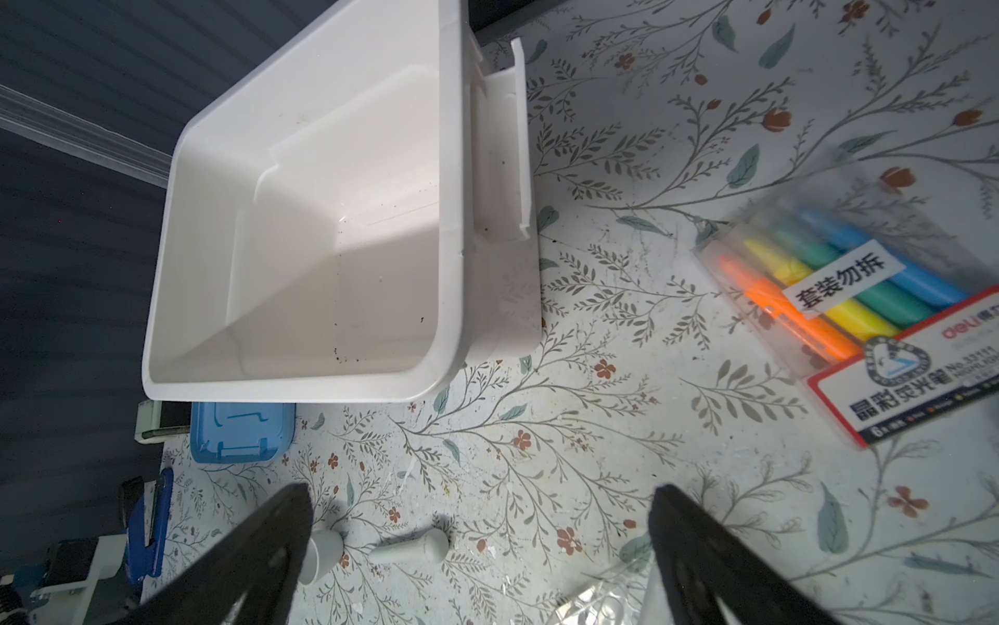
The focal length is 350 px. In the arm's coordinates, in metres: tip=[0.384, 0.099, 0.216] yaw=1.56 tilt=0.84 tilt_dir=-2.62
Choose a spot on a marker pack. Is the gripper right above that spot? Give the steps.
Marker pack: at (865, 292)
Where the gripper would land: (608, 430)
Error right in the image ≈ 0.148 m
Error up in the image ≈ 0.077 m
Image right, in the arm's axes = (cos(yaw), sin(yaw)) = (cos(1.56), sin(1.56)) = (0.011, 1.000)
Image up, in the arm's axes = (-sin(yaw), cos(yaw)) = (-1.000, 0.011)
Move = error right * image right + error up * image up = 0.148 * (0.011, 1.000) + 0.077 * (-1.000, 0.011) = (-0.075, 0.149) m
Target = tip + move = (0.384, 0.099) + (-0.075, 0.149) = (0.309, 0.248) m
Length of the move = sqrt((-0.075)^2 + 0.149^2) = 0.167 m
Lined up (within 0.02 m)? 0.167 >= 0.02, so no
